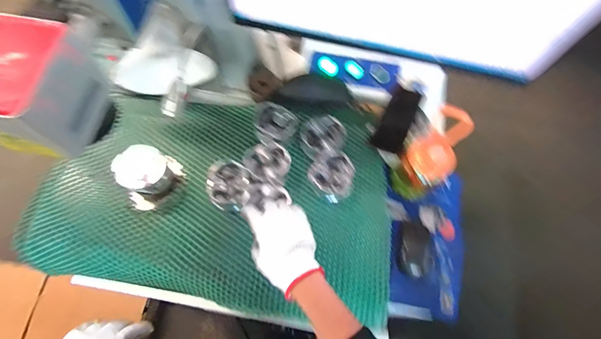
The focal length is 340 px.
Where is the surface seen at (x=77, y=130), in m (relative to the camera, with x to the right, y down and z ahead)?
(-0.263, -0.046, 0.397)

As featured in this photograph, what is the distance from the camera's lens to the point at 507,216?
2086 millimetres

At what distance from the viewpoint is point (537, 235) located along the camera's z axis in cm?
193.9

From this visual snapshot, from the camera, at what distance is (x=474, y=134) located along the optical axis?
232.6 cm

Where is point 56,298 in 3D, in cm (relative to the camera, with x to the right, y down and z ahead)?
(-87.7, 46.5, 120.5)

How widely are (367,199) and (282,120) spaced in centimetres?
24.2

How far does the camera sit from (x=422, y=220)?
0.698 metres

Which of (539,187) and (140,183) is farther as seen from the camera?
(539,187)

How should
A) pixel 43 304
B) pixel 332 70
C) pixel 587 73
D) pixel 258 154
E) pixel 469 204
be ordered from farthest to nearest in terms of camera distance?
pixel 469 204 → pixel 587 73 → pixel 43 304 → pixel 332 70 → pixel 258 154

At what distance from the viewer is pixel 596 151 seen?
1.790 metres

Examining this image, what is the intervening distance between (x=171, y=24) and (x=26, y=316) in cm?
120.6

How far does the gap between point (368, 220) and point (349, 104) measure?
26.7 cm

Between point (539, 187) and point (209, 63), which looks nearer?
point (209, 63)

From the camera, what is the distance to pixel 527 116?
206.1 cm

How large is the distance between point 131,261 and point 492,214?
216.8 centimetres

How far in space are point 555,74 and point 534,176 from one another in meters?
0.596

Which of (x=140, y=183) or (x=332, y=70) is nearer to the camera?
(x=140, y=183)

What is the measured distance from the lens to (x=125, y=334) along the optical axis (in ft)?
1.493

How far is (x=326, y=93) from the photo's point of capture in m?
0.774

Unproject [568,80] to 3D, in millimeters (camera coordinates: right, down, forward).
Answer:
(1504, -500, 1895)

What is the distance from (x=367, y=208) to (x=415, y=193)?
109 millimetres

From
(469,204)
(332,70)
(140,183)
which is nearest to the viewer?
(140,183)

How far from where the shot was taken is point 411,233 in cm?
67.9
